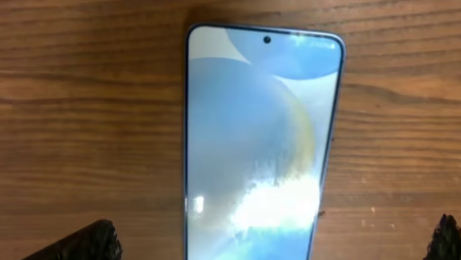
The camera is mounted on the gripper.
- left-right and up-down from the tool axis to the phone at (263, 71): left 0.7 centimeters and up 2.6 centimeters
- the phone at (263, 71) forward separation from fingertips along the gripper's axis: 7.8 centimeters
